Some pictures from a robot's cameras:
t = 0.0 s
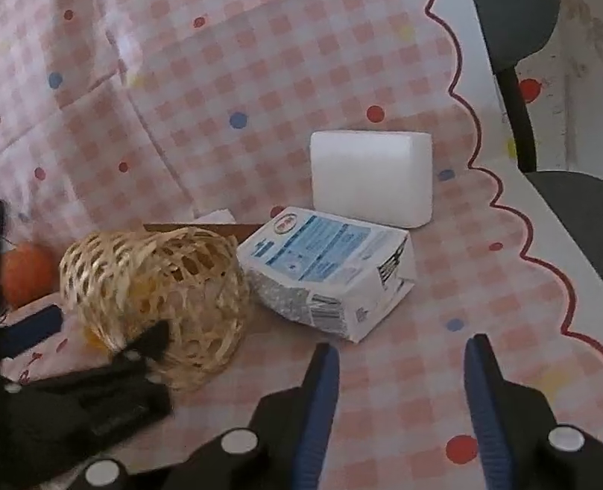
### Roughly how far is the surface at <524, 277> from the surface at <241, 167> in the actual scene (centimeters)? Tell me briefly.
Around 26.4 cm.

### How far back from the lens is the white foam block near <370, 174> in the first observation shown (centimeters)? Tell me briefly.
About 33.8 cm.

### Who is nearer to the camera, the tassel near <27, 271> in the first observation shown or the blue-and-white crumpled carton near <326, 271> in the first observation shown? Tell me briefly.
Pretty sure it's the blue-and-white crumpled carton.

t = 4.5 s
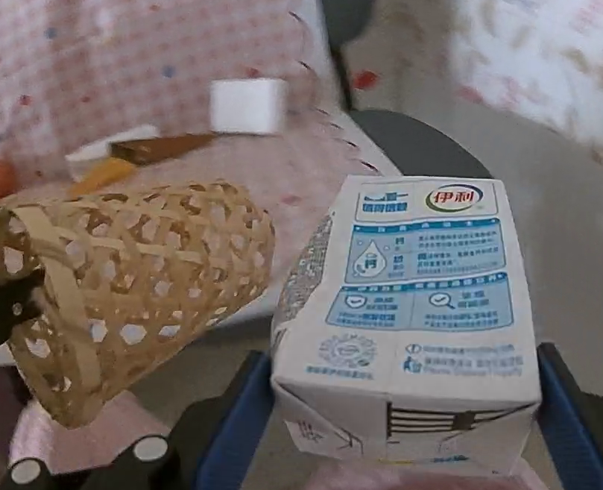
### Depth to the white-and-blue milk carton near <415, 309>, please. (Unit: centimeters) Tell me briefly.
Roughly 11.6 cm.

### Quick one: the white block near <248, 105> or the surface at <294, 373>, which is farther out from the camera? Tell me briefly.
The white block near <248, 105>.

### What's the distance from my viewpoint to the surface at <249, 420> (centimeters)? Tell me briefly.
About 9.5 cm.

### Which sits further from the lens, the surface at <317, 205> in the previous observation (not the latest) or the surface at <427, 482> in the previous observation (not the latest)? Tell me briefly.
That's the surface at <317, 205> in the previous observation (not the latest).

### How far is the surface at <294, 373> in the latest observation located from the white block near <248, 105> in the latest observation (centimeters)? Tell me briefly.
Approximately 50.4 cm.

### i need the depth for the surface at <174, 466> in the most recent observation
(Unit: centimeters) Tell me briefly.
It's 7.6 cm away.

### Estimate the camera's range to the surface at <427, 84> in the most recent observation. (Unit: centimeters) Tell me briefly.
That's 83.4 cm.

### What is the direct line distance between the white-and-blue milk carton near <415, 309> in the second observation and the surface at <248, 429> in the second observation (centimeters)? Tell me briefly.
Roughly 5.2 cm.

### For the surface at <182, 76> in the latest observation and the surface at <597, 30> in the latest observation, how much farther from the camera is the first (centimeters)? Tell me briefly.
Around 16.1 cm deeper.

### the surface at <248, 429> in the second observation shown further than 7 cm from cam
Yes.

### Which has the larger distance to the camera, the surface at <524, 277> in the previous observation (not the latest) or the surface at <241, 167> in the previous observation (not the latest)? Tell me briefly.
Farther: the surface at <241, 167> in the previous observation (not the latest)

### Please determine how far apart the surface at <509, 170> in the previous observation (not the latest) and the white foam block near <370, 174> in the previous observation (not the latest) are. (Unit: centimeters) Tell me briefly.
About 12.6 cm apart.

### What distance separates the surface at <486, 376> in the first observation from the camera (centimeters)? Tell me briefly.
It's 9.4 cm away.

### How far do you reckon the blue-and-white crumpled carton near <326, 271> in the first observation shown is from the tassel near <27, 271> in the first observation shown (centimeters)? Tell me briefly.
38.5 cm or so.

